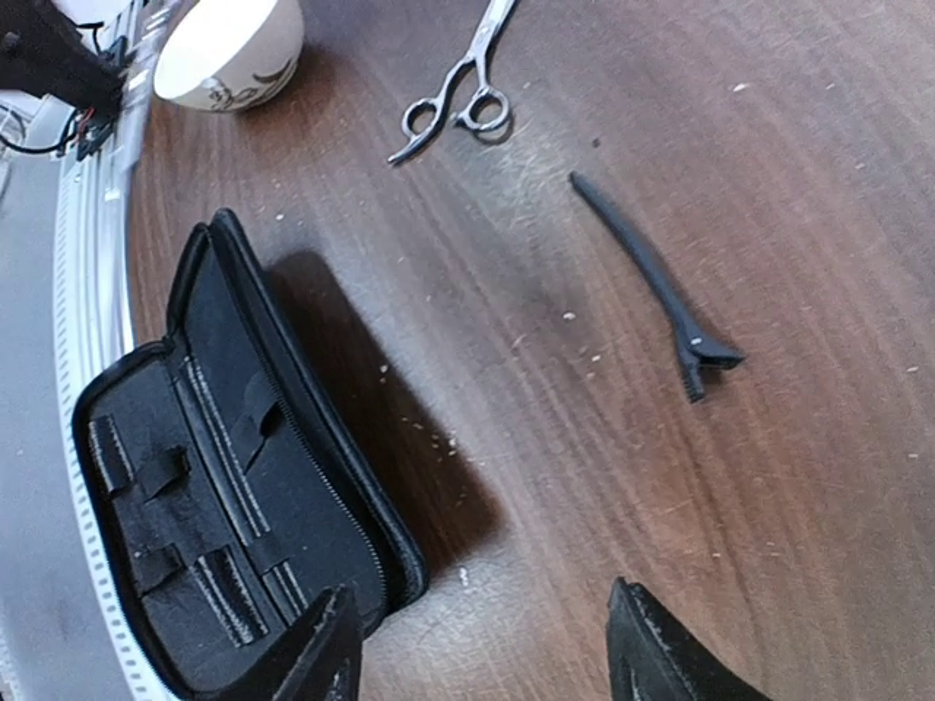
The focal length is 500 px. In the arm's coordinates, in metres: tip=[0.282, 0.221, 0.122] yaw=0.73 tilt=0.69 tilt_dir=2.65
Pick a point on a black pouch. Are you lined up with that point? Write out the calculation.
Black pouch: pixel (241, 507)
Where the gripper would land if lowered vertically: (556, 534)
Gap right in the picture ≈ -0.165 m
Gap up in the picture ≈ 0.005 m
Picture right, in the arm's axes = (cos(yaw), sin(yaw)) = (cos(0.73), sin(0.73)) = (0.745, 0.667)
Picture up, in the arm's axes = (-sin(yaw), cos(yaw)) = (-0.667, 0.745)
Move = gap right * picture right + gap up * picture up = -0.165 * (0.745, 0.667) + 0.005 * (-0.667, 0.745) = (-0.126, -0.106) m
New position = tip + move = (0.282, 0.221) + (-0.126, -0.106) = (0.156, 0.115) m
Distance to move = sqrt((-0.126)^2 + (-0.106)^2) = 0.165 m
Lined up (within 0.02 m)? 0.165 >= 0.02, so no
